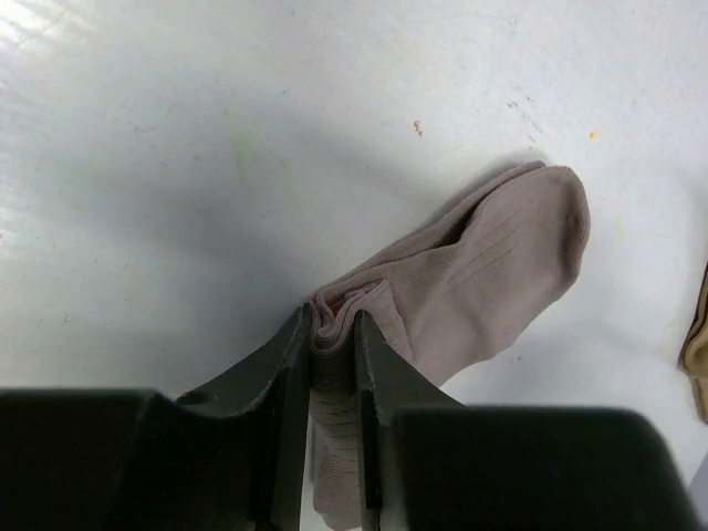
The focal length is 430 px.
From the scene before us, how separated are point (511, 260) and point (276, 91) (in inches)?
4.79

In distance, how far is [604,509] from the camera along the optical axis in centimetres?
3.0

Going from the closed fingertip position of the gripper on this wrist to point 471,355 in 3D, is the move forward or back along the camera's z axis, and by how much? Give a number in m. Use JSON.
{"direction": "forward", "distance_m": 0.048}

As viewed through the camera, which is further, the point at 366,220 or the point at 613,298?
the point at 613,298

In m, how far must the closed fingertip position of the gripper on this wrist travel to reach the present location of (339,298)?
0.01

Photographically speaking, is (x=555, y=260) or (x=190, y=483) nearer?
(x=190, y=483)

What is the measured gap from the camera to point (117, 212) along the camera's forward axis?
114 millimetres

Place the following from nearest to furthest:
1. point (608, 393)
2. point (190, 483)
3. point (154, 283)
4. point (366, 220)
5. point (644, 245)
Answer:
point (190, 483) < point (154, 283) < point (366, 220) < point (644, 245) < point (608, 393)

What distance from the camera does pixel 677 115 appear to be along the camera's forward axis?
241 mm

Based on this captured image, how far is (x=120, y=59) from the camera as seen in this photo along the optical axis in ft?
0.34

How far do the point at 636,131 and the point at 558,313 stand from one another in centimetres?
10.5

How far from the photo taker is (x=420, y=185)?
163 millimetres

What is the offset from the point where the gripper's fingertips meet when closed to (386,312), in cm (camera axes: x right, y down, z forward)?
(1.9, -0.1, 1.3)

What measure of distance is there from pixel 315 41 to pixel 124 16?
0.165 feet

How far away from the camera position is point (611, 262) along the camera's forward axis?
0.26 metres

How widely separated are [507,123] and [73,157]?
15.3 cm

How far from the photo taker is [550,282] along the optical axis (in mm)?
208

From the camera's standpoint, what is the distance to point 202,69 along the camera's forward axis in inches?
4.46

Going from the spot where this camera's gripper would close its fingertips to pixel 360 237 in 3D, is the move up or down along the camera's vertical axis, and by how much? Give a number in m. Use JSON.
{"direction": "up", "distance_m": 0.029}

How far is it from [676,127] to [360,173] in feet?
0.70

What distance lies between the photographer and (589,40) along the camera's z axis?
185 millimetres

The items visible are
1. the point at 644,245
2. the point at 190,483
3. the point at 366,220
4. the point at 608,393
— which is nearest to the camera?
the point at 190,483

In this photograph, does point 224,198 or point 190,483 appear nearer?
point 190,483

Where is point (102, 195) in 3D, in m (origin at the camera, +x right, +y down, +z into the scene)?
(-0.064, -0.019, 0.111)

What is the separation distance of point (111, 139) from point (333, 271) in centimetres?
7.9

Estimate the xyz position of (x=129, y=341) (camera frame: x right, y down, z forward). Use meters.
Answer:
(-0.065, 0.021, 0.126)

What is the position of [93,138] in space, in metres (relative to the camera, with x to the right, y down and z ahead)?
(-0.064, -0.032, 0.106)
